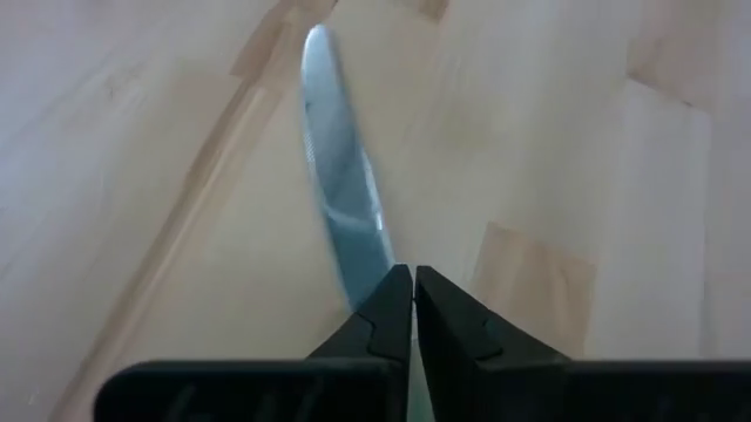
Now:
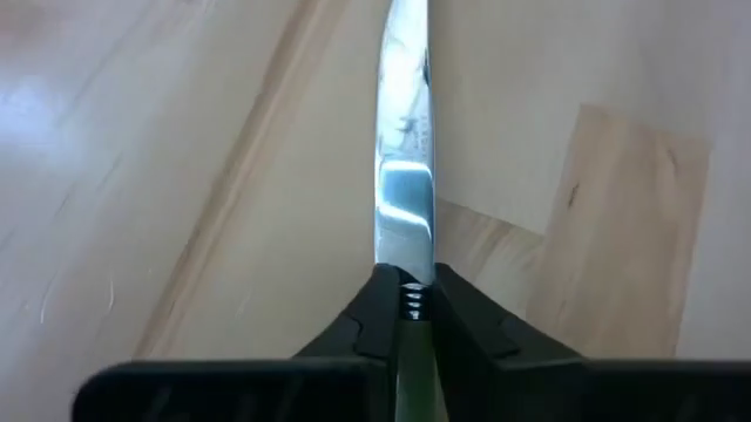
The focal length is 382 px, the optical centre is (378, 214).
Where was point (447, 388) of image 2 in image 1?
on the gripper
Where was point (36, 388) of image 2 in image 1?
out of view
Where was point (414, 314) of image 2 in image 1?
moved
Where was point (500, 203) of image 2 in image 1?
hidden
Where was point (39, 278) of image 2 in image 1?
out of view
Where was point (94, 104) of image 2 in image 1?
out of view
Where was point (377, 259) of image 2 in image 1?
moved
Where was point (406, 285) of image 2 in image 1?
on the gripper
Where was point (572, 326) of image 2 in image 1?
out of view
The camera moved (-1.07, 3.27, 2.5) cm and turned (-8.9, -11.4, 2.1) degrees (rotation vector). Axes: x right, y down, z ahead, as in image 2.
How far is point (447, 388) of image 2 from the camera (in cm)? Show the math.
In image 1: it moves with the camera, so can't triangulate
Estimated depth ≈ 8.6 cm
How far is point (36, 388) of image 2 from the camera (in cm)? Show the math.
In image 1: out of view, so can't triangulate
Estimated depth ≈ 9.3 cm
